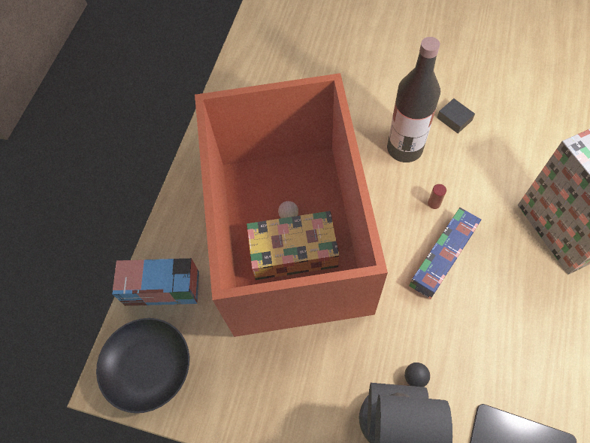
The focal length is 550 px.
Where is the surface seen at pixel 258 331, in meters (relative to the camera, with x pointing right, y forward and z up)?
(-0.065, 0.991, -0.198)

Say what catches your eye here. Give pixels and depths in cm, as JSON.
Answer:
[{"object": "box", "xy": [444, 253], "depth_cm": 101.1}, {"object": "ball", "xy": [417, 374], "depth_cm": 91.6}, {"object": "block", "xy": [455, 116], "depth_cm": 115.8}]

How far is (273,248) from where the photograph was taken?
1007 mm

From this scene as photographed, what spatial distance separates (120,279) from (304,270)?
1.090ft

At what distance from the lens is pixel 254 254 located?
3.291 feet

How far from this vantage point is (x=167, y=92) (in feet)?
7.82

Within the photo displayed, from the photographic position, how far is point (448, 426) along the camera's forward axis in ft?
2.09

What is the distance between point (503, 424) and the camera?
90.9cm

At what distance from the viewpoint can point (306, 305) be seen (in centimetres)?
89.5

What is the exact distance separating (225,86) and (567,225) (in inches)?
30.06

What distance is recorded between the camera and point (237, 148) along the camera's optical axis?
111.2cm

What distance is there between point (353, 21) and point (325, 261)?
63.9 cm

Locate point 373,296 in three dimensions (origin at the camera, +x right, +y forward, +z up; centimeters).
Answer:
(13.0, 90.6, -12.4)

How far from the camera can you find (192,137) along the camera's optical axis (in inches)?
47.06

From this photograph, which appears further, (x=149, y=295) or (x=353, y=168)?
(x=149, y=295)

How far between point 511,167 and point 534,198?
0.12 m

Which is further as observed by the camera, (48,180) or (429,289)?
(48,180)

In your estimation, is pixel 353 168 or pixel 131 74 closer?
pixel 353 168
